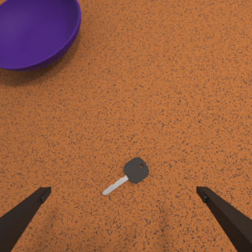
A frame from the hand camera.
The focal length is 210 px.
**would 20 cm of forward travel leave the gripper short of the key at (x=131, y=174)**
No.

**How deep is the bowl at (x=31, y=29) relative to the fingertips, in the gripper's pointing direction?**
Roughly 0.220 m.

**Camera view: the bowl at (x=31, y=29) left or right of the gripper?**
Left.

